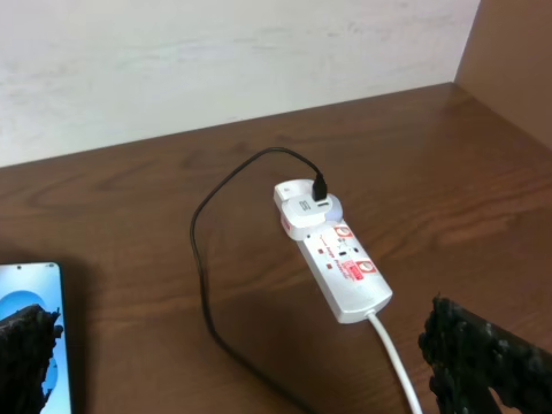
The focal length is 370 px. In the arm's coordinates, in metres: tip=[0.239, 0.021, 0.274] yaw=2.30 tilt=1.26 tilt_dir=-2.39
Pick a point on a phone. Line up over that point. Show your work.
Phone: pixel (12, 286)
Where the gripper would land: below the picture
Gap right in the picture ~ -0.218 m
Gap up in the picture ~ 0.153 m
Picture right, in the arm's axes = (cos(yaw), sin(yaw)) = (cos(2.30), sin(2.30)) = (-0.666, 0.746)
Picture up, in the arm's axes = (-sin(yaw), cos(yaw)) = (-0.746, -0.666)
Move = gap right * picture right + gap up * picture up = -0.218 * (-0.666, 0.746) + 0.153 * (-0.746, -0.666) = (0.031, -0.265) m
New position = tip + move = (0.239, 0.021) + (0.031, -0.265) = (0.270, -0.244) m
Length of the move = sqrt(0.031**2 + (-0.265)**2) = 0.267 m
Lined up to begin with (within 0.02 m)? 0.267 >= 0.02, so no
